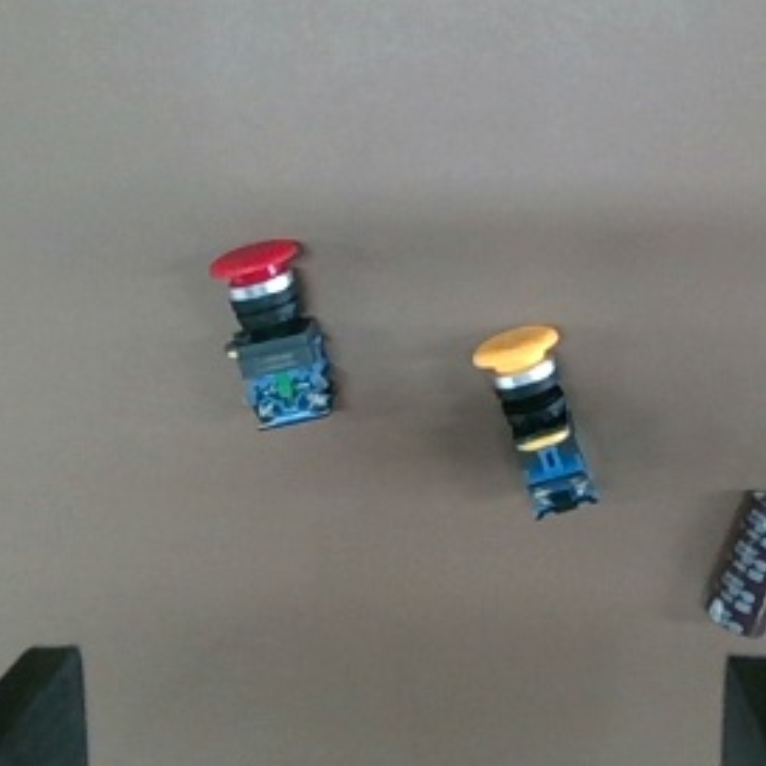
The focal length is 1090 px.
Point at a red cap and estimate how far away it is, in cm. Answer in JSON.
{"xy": [249, 266], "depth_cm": 46.6}
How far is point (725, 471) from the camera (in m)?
0.511
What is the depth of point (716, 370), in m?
0.501
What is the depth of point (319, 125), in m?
0.478
